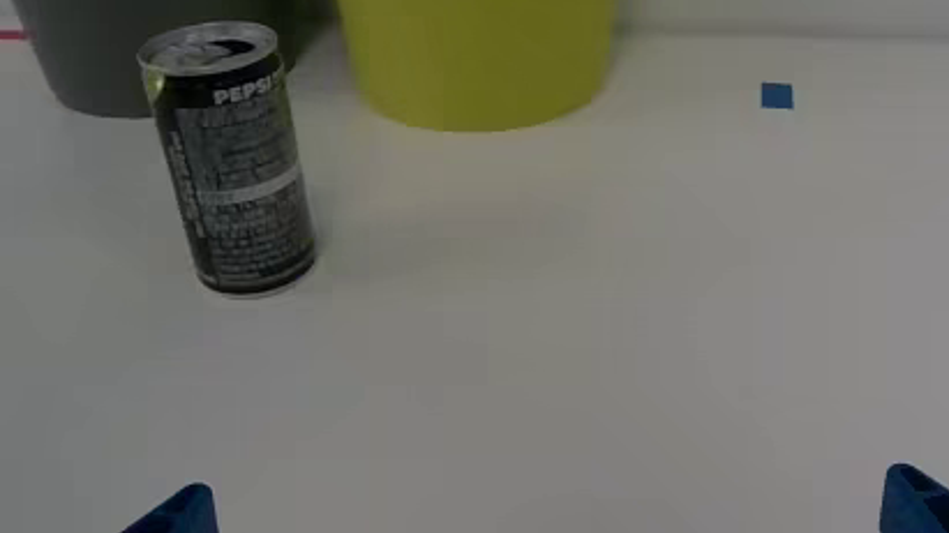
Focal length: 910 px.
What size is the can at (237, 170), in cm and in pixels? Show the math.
Actual size ≈ 11.2 cm
Opposite edges: (201, 23), (267, 289)
Size in pixels = sqrt((267 - 201)^2 + (289 - 23)^2) = 274 px
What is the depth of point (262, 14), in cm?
55.9
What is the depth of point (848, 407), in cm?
32.5
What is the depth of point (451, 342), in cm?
35.9
